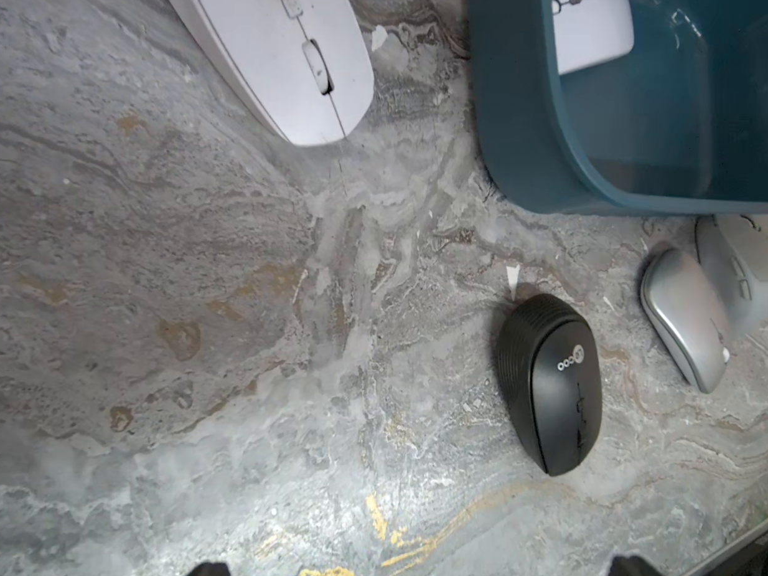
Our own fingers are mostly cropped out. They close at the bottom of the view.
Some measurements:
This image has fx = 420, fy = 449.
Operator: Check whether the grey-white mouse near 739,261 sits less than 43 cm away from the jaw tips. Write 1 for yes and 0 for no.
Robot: 1
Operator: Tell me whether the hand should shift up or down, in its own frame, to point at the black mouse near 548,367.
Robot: down
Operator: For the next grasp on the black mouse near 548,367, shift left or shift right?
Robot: right
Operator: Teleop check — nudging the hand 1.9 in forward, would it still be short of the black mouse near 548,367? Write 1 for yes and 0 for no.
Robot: 1
